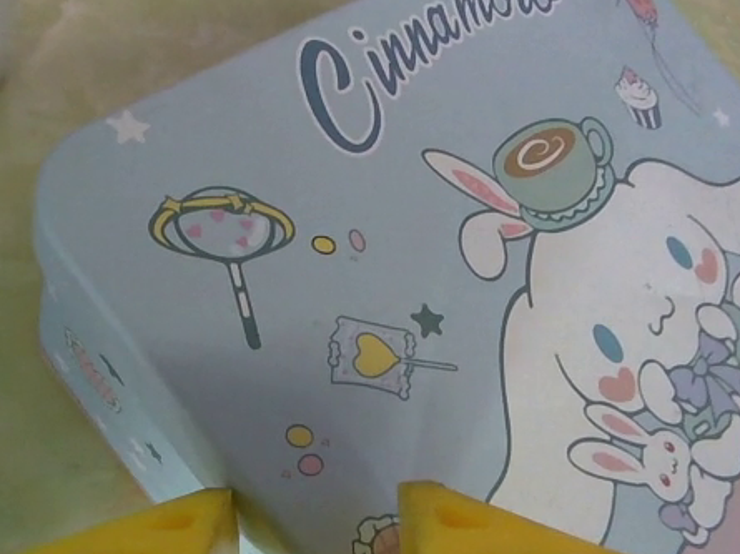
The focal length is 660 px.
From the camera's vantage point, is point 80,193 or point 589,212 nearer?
point 80,193

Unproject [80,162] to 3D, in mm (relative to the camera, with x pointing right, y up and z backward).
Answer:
(-43, 17, -92)

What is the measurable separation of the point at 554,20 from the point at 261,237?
0.319 feet

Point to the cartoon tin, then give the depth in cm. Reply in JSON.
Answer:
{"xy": [439, 293], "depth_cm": 11.0}

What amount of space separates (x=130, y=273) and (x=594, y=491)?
0.271ft

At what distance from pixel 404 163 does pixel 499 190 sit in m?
0.020

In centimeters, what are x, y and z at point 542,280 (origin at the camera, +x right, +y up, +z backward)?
(3.1, -0.1, -12.3)

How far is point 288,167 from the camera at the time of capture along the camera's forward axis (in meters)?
0.106

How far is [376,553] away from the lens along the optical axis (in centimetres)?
9.1

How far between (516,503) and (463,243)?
43mm

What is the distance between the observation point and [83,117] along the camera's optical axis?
6.78 inches

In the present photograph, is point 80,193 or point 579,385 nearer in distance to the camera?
point 80,193

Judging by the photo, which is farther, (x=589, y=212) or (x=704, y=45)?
(x=704, y=45)

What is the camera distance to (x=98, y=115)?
0.573 feet

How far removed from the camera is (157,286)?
0.090 metres

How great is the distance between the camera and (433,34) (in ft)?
0.441

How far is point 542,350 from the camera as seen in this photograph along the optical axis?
0.383 ft

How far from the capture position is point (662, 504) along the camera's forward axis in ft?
0.388
